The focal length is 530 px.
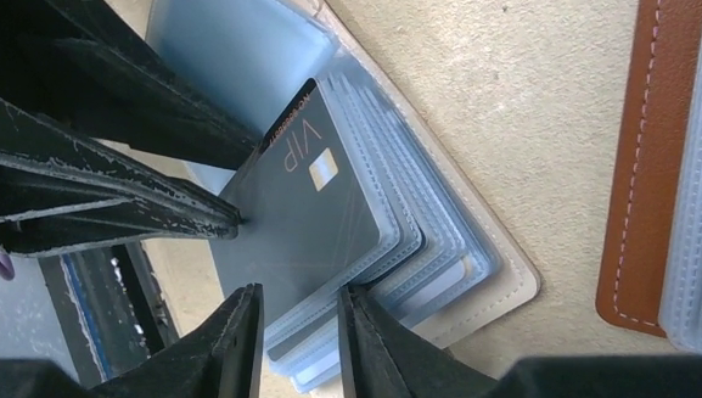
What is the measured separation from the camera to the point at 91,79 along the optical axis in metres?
0.161

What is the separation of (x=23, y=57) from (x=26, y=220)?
0.176 feet

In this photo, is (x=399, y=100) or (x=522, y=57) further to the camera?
(x=399, y=100)

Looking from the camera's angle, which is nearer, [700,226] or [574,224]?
[700,226]

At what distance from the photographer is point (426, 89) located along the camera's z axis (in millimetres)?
148

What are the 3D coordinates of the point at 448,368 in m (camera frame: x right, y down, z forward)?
(0.015, 0.027, 0.086)

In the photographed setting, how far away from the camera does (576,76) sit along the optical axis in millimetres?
123

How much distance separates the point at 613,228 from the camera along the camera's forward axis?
0.118m

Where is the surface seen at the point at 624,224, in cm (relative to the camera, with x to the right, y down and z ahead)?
(5.7, 0.5, 11.6)

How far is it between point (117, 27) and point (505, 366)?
0.152 metres

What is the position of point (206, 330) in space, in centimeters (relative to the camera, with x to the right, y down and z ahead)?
(-2.9, 2.6, 10.3)

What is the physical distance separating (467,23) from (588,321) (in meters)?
0.079

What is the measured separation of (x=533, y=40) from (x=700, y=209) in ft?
0.169

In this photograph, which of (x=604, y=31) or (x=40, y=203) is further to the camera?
(x=40, y=203)

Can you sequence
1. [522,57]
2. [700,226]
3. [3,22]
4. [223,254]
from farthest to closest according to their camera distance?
[223,254] > [3,22] > [522,57] > [700,226]

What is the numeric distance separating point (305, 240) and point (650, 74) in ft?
0.311

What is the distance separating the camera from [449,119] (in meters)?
0.145

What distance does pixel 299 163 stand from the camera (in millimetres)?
157

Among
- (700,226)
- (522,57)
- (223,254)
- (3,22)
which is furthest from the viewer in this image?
(223,254)

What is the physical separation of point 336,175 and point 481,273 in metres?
0.045

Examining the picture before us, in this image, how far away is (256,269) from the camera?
176 millimetres

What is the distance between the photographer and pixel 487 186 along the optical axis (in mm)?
142

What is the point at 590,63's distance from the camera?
0.396ft
